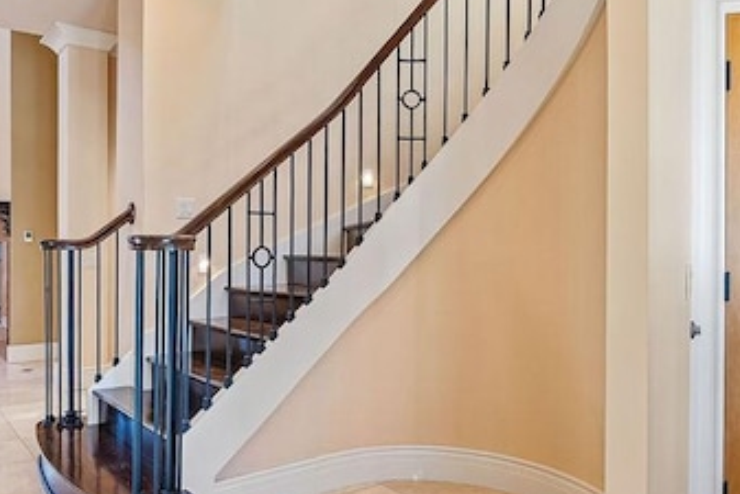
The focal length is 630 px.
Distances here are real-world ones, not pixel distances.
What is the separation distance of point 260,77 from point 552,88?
2.19m

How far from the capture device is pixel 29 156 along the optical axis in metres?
6.93

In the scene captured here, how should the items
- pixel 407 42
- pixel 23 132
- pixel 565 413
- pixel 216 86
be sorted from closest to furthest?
pixel 565 413
pixel 216 86
pixel 407 42
pixel 23 132

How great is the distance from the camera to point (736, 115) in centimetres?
251

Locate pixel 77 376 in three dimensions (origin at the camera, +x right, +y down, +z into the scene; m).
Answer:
(-2.23, 0.98, 4.60)

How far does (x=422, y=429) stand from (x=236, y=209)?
6.45 ft

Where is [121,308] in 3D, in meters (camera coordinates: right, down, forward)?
(-1.63, 0.40, 4.00)

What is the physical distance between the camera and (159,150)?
3.91m

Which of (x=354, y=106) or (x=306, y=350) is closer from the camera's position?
(x=306, y=350)

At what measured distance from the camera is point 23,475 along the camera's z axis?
3361 mm

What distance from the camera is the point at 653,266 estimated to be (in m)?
1.95

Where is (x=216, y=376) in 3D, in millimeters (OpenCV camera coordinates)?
(-819, 682, 3259)

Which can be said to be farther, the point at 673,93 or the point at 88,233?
the point at 88,233

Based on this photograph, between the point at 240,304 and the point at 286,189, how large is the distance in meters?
0.97

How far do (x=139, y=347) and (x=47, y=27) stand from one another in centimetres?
435

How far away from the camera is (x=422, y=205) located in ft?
11.0

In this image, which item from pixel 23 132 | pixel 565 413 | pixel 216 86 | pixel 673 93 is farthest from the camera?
pixel 23 132

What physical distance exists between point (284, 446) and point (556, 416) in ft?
4.35

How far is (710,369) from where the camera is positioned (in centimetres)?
249

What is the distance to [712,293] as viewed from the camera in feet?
8.16

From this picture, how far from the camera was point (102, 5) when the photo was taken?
199 inches

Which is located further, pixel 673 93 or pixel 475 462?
pixel 475 462

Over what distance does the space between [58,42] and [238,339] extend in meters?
4.02
